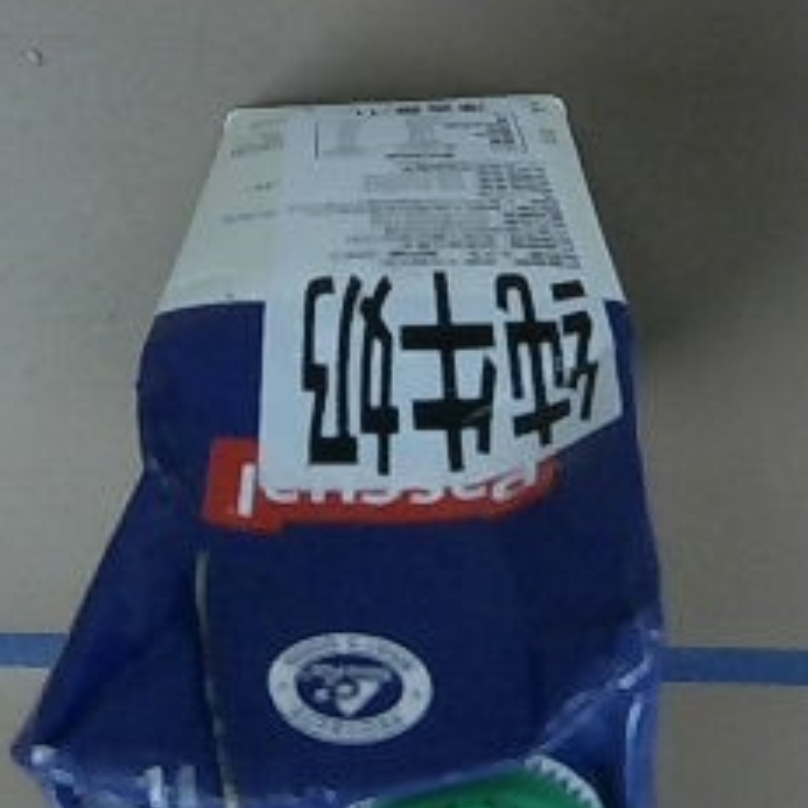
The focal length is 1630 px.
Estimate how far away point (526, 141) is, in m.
0.31
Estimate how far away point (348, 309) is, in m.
0.24
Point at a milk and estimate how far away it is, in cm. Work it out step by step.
Pixel: (410, 582)
Endpoints: (75, 622), (659, 594)
Apparent span = √((659 - 75)² + (622 - 594)²) = 585 px
Actual span ≈ 6.8 cm
Distance from the camera = focal length × actual span / apparent span = 1630 × 6.8 / 585 = 18.9 cm
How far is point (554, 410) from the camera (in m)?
0.22
